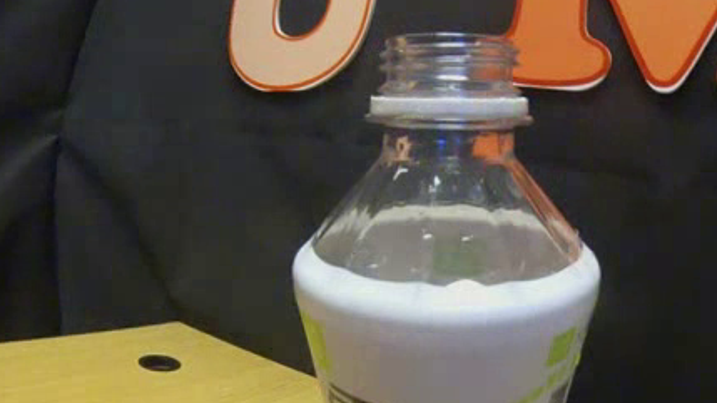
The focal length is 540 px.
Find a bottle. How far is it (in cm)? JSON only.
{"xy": [443, 270], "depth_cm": 7.6}
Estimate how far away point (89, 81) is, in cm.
75.8
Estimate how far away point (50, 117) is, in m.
0.743
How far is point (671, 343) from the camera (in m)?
0.408
